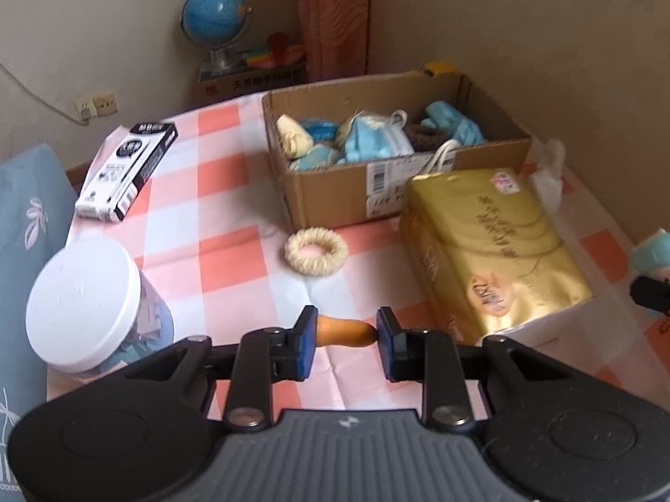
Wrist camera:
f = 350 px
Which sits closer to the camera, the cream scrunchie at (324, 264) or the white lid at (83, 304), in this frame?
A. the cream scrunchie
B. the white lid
B
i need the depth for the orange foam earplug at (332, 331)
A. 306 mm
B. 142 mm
B
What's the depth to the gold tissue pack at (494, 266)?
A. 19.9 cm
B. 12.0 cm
A
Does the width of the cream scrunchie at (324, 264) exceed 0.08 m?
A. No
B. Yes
A
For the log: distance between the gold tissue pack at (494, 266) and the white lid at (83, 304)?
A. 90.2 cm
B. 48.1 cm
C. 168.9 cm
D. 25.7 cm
D
